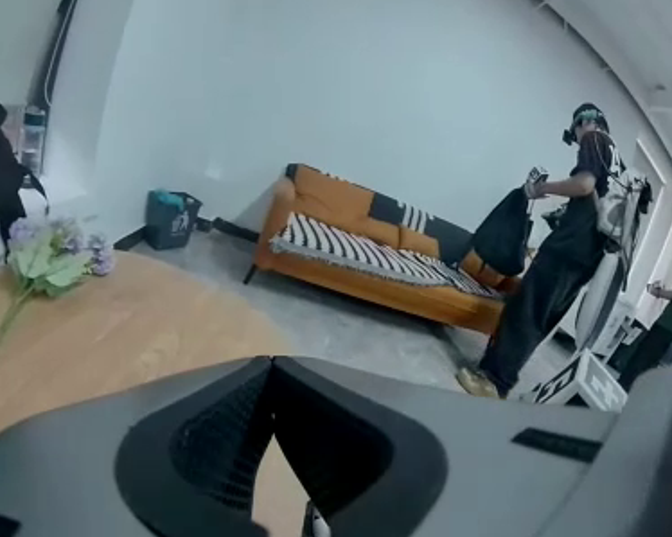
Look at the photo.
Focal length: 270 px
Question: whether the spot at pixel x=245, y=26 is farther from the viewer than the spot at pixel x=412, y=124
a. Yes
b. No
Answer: b

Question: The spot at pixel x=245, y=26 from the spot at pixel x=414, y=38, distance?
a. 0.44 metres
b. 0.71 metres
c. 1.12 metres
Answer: c

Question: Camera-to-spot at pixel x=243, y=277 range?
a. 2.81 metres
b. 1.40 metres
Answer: b

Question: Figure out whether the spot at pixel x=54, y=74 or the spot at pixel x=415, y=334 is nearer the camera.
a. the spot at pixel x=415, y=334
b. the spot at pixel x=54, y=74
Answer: b

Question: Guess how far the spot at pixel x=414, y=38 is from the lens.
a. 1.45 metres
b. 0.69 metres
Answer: a

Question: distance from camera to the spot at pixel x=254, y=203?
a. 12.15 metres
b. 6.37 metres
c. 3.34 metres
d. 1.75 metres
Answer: d

